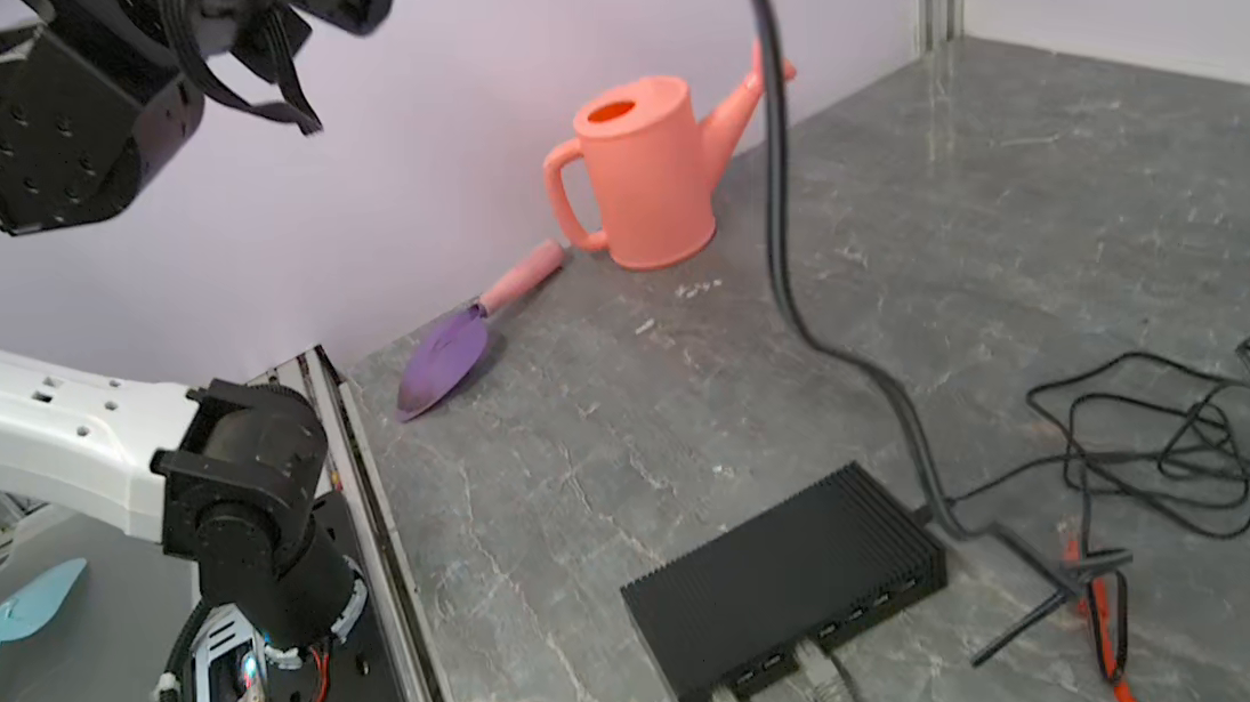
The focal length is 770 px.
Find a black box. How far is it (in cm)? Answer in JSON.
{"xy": [830, 563], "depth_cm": 36.6}
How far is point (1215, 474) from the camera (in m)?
0.36
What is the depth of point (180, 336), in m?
0.68
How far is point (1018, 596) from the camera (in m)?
0.35
